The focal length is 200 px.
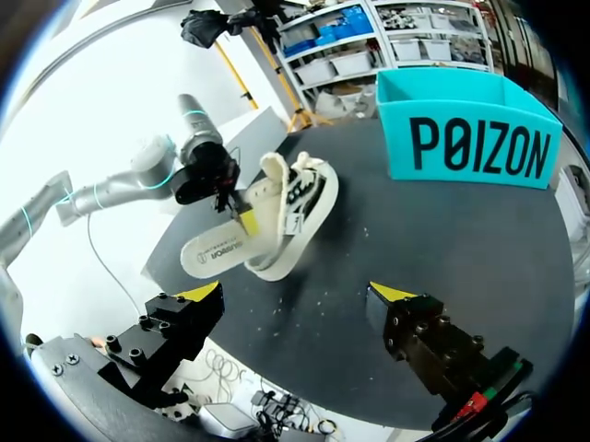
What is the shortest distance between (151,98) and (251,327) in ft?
5.929

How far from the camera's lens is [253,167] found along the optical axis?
0.566 meters

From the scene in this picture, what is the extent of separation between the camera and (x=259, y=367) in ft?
0.720

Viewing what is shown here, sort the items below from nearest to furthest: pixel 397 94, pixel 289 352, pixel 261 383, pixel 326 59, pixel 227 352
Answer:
pixel 289 352 → pixel 227 352 → pixel 397 94 → pixel 261 383 → pixel 326 59

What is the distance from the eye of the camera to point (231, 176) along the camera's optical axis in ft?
0.937

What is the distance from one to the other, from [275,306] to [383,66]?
233.3 cm

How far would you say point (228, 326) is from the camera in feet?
0.941

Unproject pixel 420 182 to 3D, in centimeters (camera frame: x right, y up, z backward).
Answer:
(22.9, 6.6, -30.2)

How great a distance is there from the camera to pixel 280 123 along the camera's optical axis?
651 millimetres

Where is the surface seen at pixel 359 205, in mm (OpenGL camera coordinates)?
(113, 23, -334)

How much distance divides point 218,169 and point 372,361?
34.5 centimetres

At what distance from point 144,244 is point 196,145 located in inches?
51.10

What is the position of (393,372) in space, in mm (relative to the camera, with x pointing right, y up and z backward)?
(112, -178, -152)

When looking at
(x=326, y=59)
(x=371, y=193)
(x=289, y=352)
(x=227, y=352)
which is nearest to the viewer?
(x=289, y=352)

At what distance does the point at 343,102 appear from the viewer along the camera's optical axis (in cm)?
203.3

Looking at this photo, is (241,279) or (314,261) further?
(241,279)

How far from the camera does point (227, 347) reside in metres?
0.260

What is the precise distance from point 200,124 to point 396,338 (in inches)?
15.58

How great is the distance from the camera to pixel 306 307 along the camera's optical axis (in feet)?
0.848

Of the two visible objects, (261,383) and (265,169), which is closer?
(265,169)

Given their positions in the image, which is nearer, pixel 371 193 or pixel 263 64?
pixel 371 193

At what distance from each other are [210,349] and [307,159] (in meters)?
1.374

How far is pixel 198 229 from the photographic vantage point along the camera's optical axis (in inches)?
21.04
